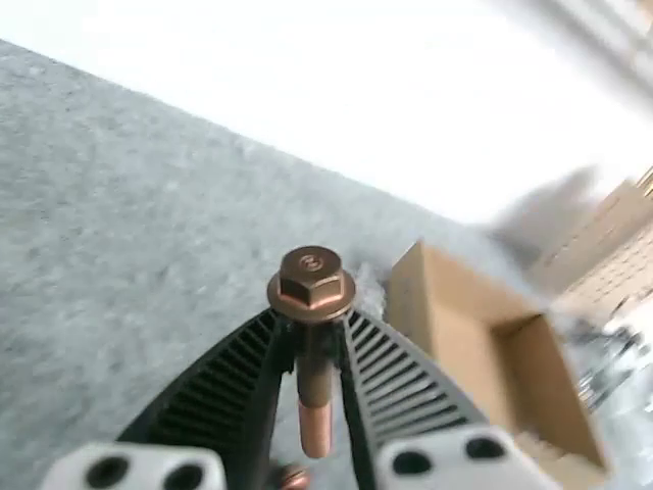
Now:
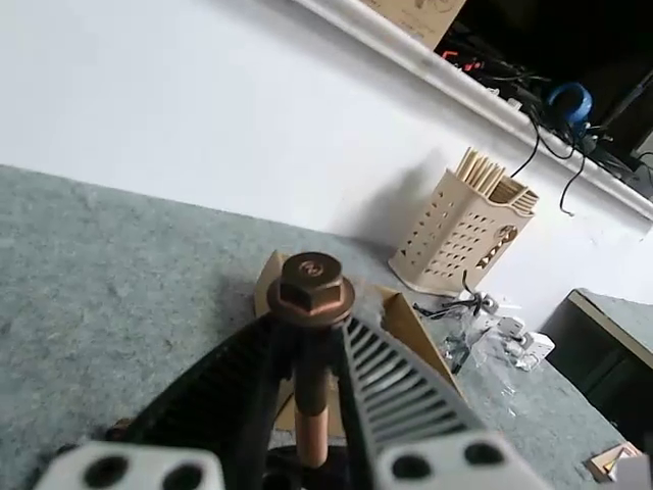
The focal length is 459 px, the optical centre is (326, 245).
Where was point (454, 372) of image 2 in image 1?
[588, 414]
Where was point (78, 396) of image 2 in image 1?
hidden
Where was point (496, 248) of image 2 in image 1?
out of view
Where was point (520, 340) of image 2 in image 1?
out of view
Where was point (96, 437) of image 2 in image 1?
hidden
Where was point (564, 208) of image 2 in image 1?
out of view
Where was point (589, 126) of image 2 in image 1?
out of view
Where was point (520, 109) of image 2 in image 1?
out of view
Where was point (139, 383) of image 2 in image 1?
hidden
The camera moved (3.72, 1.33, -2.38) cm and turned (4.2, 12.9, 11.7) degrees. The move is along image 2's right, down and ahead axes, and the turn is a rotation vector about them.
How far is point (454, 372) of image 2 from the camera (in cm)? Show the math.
Match in image 1: (588, 414)
Lens distortion: small
Without the rotation = (588, 414) rotated by (-4.2, -12.9, -11.7) degrees = (498, 391)
Parallax in x = 498 - 454 = 44 px
Pixels from centre = 498 - 326 = 172 px
Depth = (focal length * move right - pixels from centre * move ahead) / parallax = (459 * 3.72 - 172 * (-2.38)) / 44 = (1707.48 - (-409.36)) / 44 = 2116.84 / 44 = 48.1 cm
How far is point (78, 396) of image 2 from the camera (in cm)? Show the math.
Match in image 1: hidden, so can't triangulate
Depth ≈ 25.5 cm
